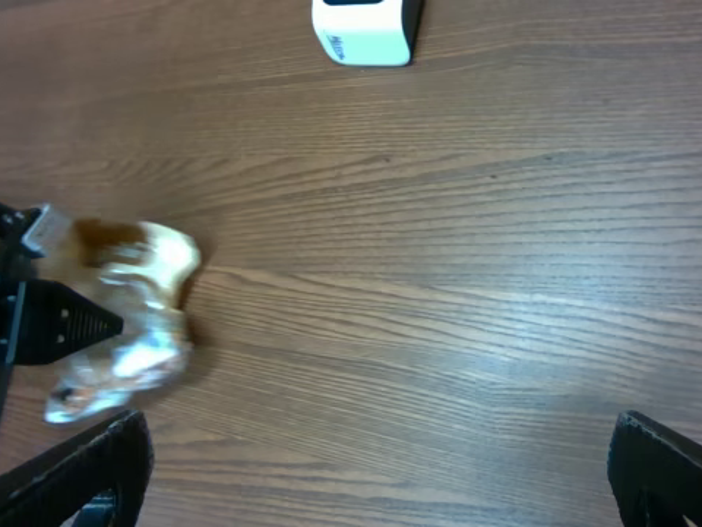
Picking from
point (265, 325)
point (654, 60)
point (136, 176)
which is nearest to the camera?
point (654, 60)

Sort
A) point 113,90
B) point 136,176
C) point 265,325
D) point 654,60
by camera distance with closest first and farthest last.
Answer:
point 654,60, point 265,325, point 136,176, point 113,90

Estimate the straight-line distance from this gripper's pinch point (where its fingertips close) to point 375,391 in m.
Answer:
0.328

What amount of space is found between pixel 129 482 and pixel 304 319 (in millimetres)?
363

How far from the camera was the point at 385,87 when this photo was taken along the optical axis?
18.20 inches

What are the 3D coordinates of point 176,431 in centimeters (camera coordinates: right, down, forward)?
(-17.7, 17.1, 49.3)

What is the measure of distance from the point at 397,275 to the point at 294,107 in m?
0.217

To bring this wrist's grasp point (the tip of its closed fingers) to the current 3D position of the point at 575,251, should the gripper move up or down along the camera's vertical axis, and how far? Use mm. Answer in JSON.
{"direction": "up", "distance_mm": 44}

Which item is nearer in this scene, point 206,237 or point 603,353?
point 603,353

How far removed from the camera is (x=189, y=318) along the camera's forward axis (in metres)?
0.510

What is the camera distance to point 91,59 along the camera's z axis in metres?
0.659

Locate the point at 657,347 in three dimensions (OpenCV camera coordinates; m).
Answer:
(0.223, 0.061, 0.331)

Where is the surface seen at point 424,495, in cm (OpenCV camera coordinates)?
(6.0, 18.8, 38.1)

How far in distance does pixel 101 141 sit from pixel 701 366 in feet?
2.226

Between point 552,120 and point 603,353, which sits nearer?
point 603,353

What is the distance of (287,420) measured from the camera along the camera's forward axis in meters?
0.443

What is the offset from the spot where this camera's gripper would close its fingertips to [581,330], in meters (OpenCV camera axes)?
(0.172, 0.017, 0.259)

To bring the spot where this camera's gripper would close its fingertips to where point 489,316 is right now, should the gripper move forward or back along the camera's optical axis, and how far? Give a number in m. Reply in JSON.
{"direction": "forward", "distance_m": 0.289}

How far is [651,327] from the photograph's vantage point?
33.4cm

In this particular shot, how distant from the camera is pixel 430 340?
401mm

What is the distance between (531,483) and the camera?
35.0 centimetres

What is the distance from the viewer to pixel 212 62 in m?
0.564

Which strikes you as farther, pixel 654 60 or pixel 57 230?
pixel 57 230

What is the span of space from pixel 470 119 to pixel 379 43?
0.358 ft

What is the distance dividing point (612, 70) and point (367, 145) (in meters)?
0.220

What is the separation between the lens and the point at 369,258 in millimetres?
437

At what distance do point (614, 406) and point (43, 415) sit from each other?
1.995 ft
